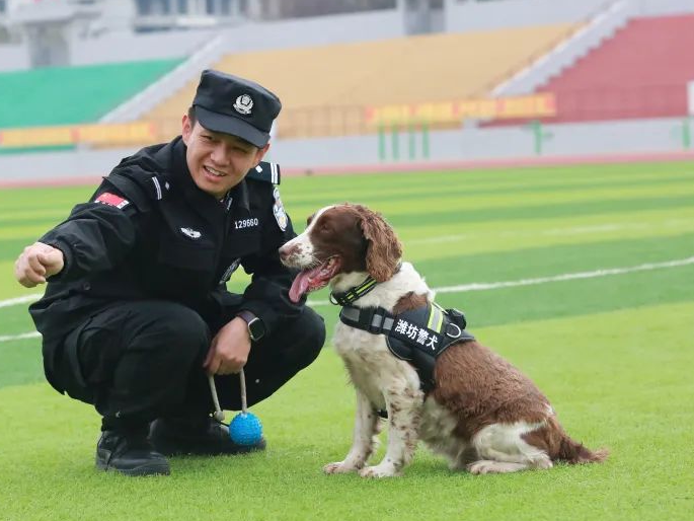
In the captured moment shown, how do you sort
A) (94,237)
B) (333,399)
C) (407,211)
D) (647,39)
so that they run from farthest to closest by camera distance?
(647,39)
(407,211)
(333,399)
(94,237)

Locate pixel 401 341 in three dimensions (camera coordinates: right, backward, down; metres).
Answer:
(0.20, -5.44, 0.29)

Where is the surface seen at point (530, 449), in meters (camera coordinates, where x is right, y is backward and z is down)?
(0.67, -5.44, 0.69)

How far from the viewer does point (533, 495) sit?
16.5 ft

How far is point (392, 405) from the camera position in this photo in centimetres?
548

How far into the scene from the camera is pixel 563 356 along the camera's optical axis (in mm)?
8495

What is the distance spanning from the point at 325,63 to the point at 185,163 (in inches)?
2253

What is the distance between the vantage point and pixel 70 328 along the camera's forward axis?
5820 millimetres

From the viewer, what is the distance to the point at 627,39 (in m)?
55.7

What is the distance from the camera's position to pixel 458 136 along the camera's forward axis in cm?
4975

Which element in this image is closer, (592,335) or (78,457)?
(78,457)

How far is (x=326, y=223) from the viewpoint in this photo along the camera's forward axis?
5.48m

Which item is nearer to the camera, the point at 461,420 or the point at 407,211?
the point at 461,420

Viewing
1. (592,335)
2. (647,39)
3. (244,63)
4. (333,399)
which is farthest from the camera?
(244,63)

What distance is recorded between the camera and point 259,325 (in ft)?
19.3

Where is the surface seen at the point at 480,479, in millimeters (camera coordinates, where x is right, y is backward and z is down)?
(481, -5365, 788)

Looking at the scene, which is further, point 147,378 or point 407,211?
point 407,211

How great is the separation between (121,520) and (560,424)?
6.40 feet

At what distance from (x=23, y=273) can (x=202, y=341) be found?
0.97 meters

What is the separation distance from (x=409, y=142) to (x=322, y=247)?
1780 inches

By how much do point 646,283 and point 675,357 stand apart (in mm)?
3520

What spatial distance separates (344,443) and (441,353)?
0.96 meters

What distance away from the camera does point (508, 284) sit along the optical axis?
12.1 metres
